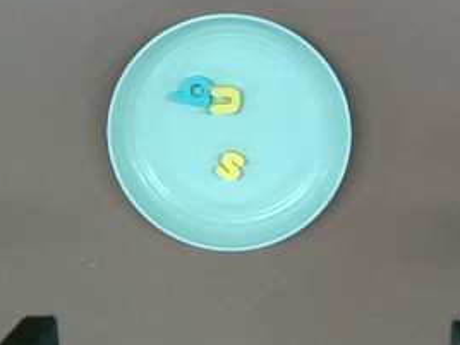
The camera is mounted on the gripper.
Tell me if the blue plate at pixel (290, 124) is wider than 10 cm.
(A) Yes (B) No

A

